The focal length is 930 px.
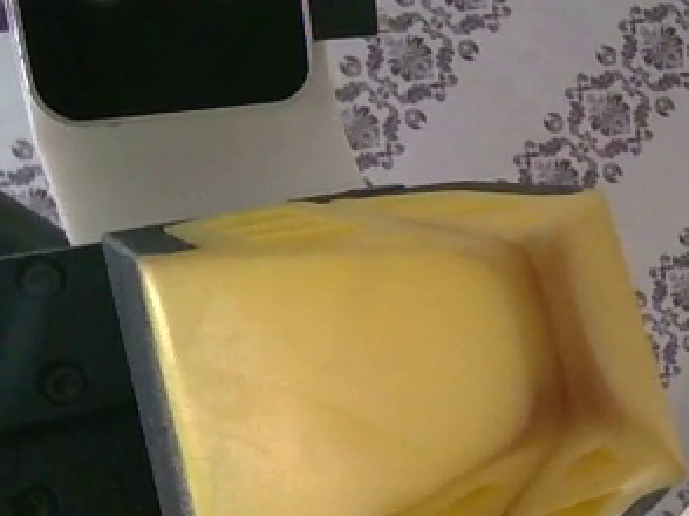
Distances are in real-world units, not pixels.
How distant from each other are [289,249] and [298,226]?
14mm

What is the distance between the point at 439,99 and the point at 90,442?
544mm

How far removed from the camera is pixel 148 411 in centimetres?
10.2

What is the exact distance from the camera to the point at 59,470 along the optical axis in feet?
0.433

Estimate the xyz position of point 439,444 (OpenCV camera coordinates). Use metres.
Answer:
(0.007, 0.014, 0.071)

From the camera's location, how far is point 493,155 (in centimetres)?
65.5

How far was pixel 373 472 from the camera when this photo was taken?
0.073 m

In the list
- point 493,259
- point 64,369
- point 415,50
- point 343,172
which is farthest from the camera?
point 415,50

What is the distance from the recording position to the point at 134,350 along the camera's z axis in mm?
106

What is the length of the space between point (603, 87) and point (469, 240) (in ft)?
2.011

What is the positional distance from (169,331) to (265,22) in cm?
7.9

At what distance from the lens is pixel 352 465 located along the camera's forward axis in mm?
74

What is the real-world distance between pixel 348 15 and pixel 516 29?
514 millimetres

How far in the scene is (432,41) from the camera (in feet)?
2.117

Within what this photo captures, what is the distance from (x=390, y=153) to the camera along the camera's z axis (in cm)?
65.6

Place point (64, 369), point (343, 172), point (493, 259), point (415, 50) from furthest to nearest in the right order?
point (415, 50), point (343, 172), point (64, 369), point (493, 259)

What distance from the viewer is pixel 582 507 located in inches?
3.38

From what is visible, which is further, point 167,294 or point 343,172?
point 343,172

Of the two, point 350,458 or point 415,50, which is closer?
point 350,458

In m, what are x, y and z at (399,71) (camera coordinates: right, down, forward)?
(0.039, -0.128, 0.648)

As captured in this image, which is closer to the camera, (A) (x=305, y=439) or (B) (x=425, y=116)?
(A) (x=305, y=439)

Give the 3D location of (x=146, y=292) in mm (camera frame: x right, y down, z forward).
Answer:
(-17, 3, 85)
